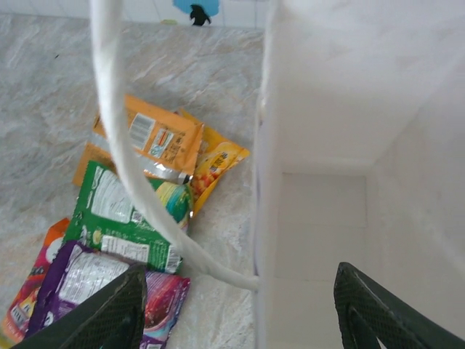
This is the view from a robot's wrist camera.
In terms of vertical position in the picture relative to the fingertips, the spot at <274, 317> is further down.
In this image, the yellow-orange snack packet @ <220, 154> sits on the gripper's left.
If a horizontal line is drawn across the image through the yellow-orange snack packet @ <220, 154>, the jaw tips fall below it.
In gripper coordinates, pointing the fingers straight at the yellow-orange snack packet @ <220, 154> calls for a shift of 2.6 centimetres to the left and 7.1 centimetres down.
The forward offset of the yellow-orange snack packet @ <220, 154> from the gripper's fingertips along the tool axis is 28.7 centimetres.
